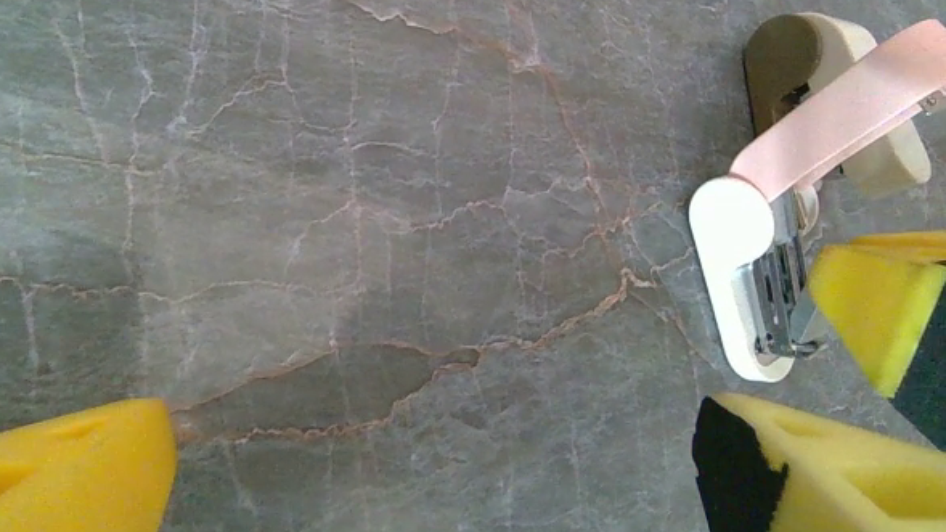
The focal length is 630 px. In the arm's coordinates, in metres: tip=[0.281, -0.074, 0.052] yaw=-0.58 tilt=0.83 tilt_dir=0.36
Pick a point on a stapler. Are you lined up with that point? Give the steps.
Stapler: pixel (826, 110)
Going straight down, the gripper lands at: (320, 400)
Offset right in the image ≈ 0.120 m
Offset up in the image ≈ 0.068 m
Image right, in the arm's axes = (cos(yaw), sin(yaw)) = (cos(-0.58), sin(-0.58)) = (0.836, -0.548)
Image up, in the arm's axes = (-sin(yaw), cos(yaw)) = (0.548, 0.836)
Move = offset right * image right + offset up * image up = 0.120 * (0.836, -0.548) + 0.068 * (0.548, 0.836) = (0.138, -0.009) m
New position = tip + move = (0.281, -0.074) + (0.138, -0.009) = (0.419, -0.083) m
Length of the move = sqrt(0.138^2 + (-0.009)^2) = 0.138 m
Lined up (within 0.02 m)? 0.138 >= 0.02, so no
